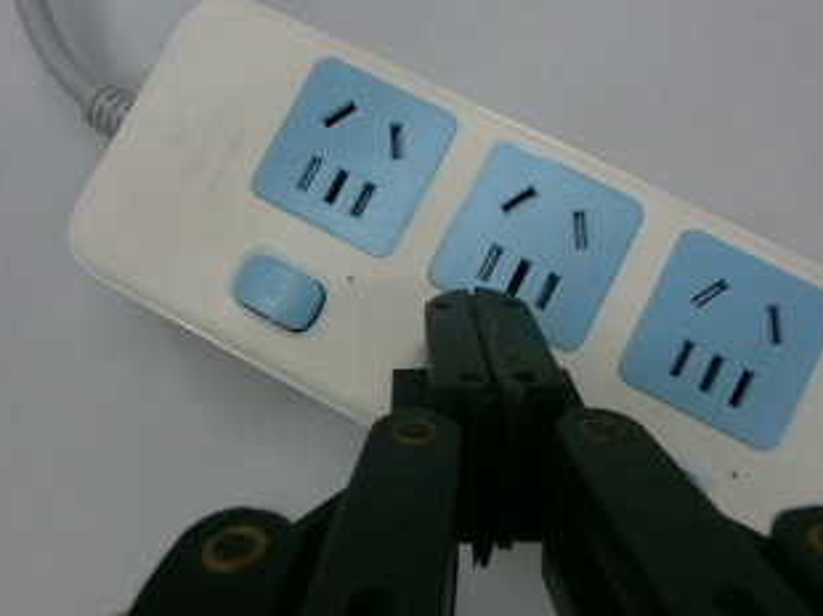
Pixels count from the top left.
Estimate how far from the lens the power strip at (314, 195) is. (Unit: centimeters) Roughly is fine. ~12 centimeters
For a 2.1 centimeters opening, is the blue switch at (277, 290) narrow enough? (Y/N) Y
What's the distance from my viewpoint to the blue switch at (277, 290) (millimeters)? ~118 millimeters
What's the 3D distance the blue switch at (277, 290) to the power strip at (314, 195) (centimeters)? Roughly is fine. ~2 centimeters
